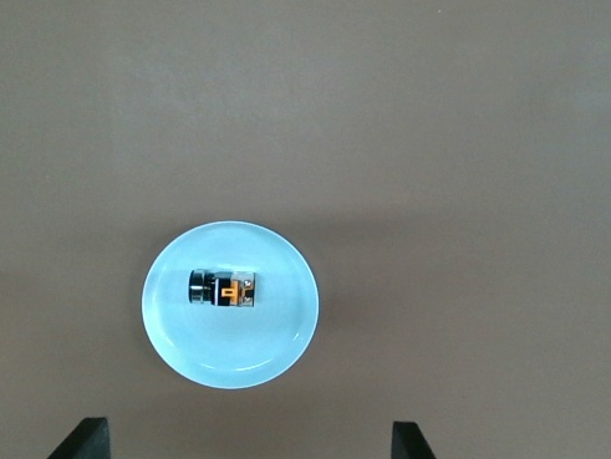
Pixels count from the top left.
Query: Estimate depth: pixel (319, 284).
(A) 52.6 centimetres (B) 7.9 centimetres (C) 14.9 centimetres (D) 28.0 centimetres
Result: (A)
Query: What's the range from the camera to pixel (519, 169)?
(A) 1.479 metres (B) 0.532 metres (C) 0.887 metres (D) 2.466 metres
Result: (B)
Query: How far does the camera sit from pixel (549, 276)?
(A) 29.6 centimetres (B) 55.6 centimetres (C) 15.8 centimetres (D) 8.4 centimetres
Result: (B)
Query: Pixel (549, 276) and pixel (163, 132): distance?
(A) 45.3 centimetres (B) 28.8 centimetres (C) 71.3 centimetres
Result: (A)
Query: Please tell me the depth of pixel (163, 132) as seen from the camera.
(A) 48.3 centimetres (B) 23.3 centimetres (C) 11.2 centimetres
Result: (A)
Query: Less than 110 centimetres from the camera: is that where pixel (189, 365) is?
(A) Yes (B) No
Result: (A)
